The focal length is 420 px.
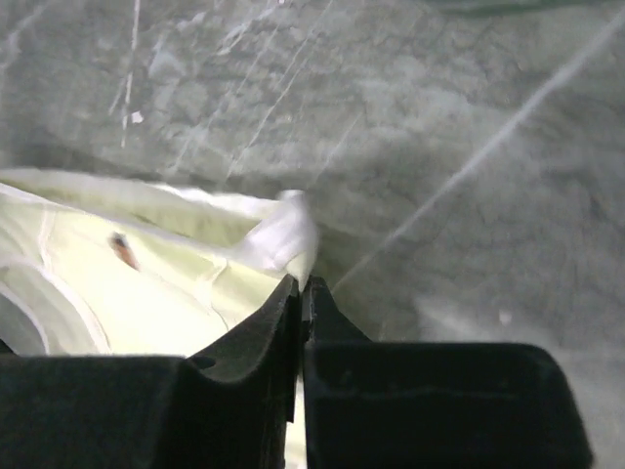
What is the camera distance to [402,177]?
15.8 centimetres

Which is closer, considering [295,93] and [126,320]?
[295,93]

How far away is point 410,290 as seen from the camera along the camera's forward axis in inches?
6.58

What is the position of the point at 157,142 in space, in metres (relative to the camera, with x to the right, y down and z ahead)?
(-0.081, -0.048, 0.222)

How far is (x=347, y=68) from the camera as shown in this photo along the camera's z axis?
16.0 centimetres

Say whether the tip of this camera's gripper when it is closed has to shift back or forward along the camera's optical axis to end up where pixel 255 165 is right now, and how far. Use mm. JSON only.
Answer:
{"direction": "forward", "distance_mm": 43}

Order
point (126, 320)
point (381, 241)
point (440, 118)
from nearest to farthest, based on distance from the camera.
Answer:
1. point (440, 118)
2. point (381, 241)
3. point (126, 320)

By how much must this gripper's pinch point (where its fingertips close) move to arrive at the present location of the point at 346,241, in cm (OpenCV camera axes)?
(1.6, -1.5, 2.8)

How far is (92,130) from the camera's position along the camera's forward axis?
0.25 m

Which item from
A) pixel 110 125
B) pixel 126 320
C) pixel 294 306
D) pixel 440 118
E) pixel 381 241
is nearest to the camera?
pixel 294 306

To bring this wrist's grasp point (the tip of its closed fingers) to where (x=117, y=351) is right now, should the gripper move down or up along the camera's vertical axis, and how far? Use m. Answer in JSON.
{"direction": "down", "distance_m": 0.057}

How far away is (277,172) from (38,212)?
17.6 cm

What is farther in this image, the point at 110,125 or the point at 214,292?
the point at 110,125

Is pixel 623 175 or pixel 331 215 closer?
pixel 623 175

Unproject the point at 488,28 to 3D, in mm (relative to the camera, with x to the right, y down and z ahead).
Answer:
(56, -66, 133)

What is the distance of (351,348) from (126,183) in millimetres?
234

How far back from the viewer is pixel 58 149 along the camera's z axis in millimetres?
271

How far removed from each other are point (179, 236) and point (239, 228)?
1.46 inches

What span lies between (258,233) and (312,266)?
29 mm

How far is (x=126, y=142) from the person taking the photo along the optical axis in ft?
0.77

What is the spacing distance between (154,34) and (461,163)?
16.0 centimetres

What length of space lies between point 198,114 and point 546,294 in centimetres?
16.7

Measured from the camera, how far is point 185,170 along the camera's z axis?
0.22 meters

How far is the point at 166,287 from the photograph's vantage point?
0.23 m

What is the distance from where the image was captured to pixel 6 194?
277mm

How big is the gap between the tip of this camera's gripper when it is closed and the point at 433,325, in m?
0.06

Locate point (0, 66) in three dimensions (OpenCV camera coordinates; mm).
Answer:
(-209, -112, 284)
